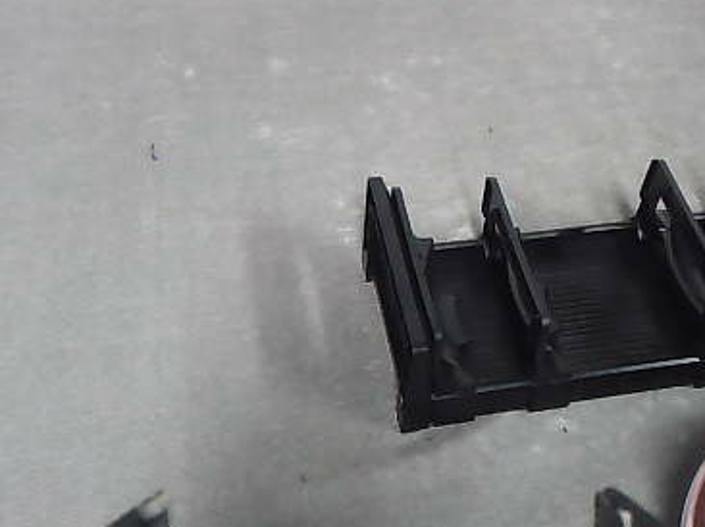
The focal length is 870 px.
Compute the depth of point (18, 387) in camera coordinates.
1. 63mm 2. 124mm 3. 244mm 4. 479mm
4. 479mm
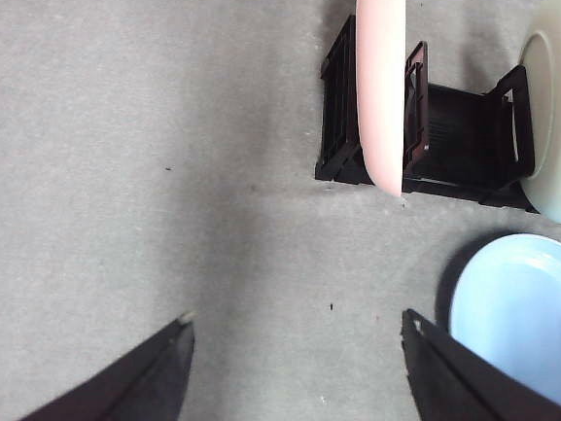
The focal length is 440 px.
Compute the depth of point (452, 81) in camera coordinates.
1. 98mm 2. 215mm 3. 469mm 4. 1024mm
3. 469mm
